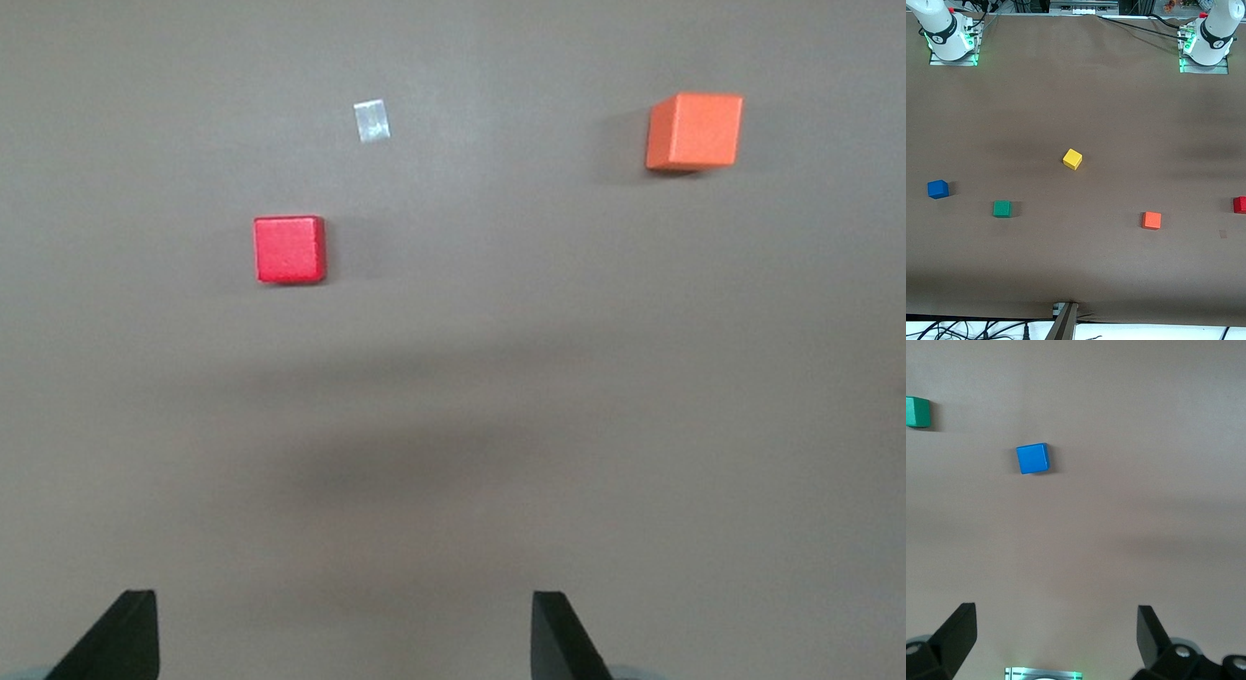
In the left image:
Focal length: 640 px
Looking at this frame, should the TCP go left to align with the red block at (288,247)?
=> yes
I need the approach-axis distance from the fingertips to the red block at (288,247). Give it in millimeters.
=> 336 millimeters
